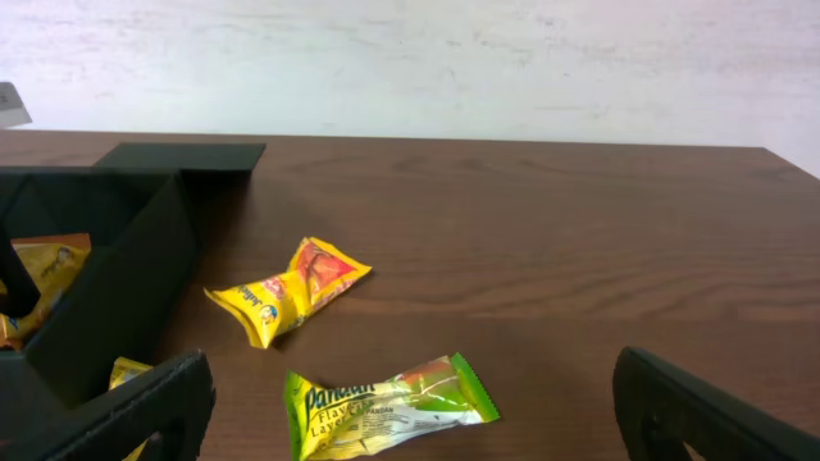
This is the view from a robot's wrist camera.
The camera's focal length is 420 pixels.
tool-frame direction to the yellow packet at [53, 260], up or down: down
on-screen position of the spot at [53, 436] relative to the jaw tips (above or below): below
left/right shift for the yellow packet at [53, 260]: left by 21cm
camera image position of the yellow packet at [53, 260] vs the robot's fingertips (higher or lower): higher
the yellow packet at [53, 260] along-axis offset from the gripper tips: 14cm
